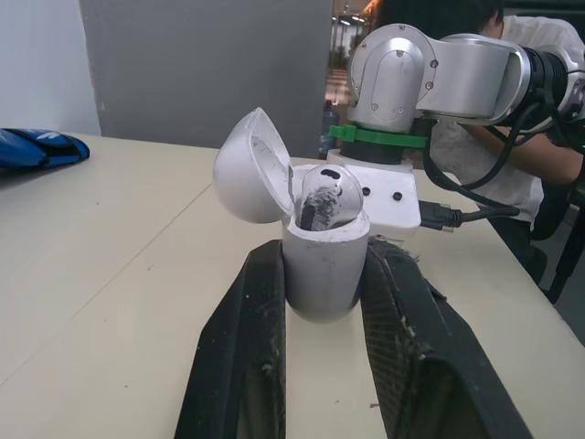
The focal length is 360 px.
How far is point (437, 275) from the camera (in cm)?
35.1
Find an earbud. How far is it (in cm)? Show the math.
Location: (332, 201)
Opposite edges: (329, 229), (336, 164)
Size in the image = sqrt((336 - 329)^2 + (229 - 164)^2) = 65 px
Actual size ≈ 1.5 cm
Depth = focal length * actual size / size in the image = 360 * 1.5 / 65 = 8.3 cm
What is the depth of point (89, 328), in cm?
26.2
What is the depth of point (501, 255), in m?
0.394
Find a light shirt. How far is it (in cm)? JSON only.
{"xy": [455, 151], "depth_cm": 87.7}
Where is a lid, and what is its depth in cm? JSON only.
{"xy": [252, 169], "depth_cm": 7.0}
